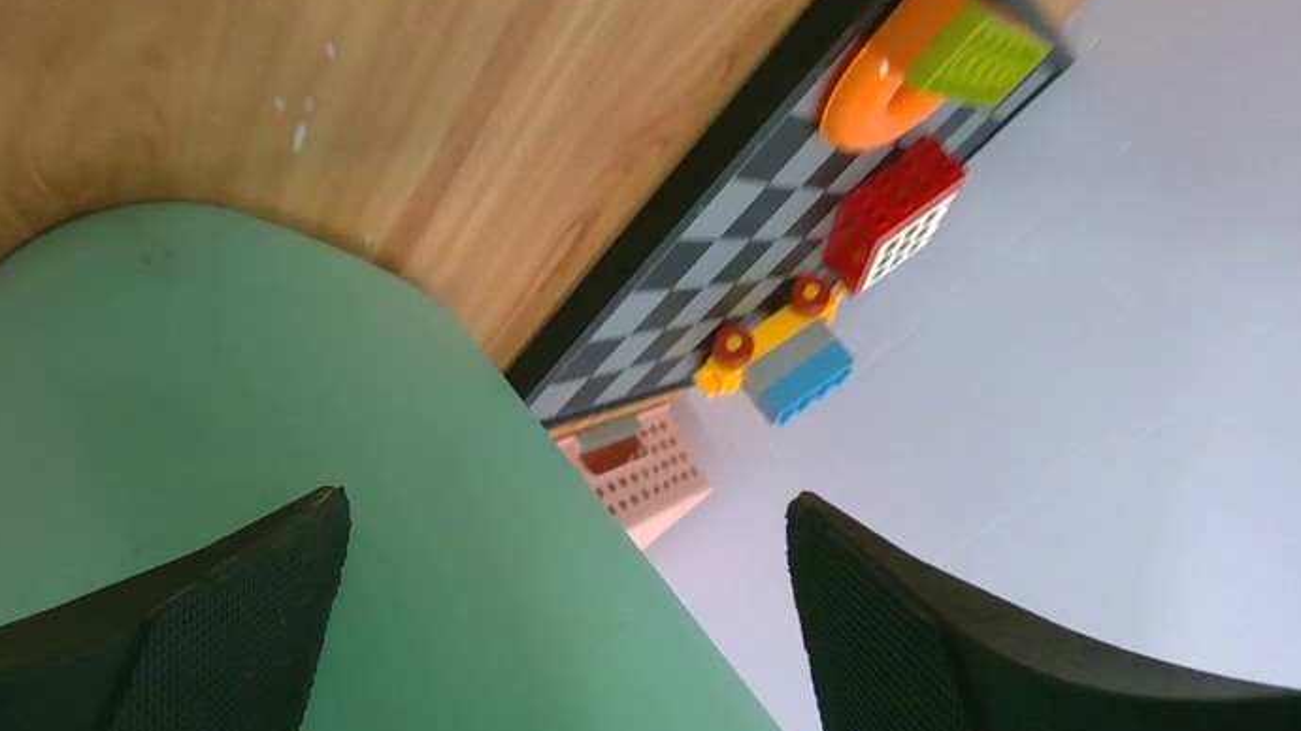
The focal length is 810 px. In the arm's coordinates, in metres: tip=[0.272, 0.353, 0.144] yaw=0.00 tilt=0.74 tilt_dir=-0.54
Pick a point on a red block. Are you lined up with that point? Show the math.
Red block: pixel (917, 179)
Spot straight below the gripper: (242, 82)
Gap right in the image ≈ 0.287 m
Gap up in the image ≈ -0.232 m
Image right, in the arm's axes = (cos(yaw), sin(yaw)) = (cos(0.00), sin(0.00)) = (1.000, 0.000)
Image up, in the arm's axes = (-sin(yaw), cos(yaw)) = (0.000, 1.000)
Move = gap right × image right + gap up × image up = 0.287 × (1.000, 0.000) + (-0.232) × (0.000, 1.000) = (0.287, -0.232) m
Goal = tip + move = (0.272, 0.353) + (0.287, -0.232) = (0.559, 0.121) m
Distance to move = √(0.287² + (-0.232)²) = 0.369 m
Lined up (within 0.02 m)? 0.369 ≥ 0.02, so no
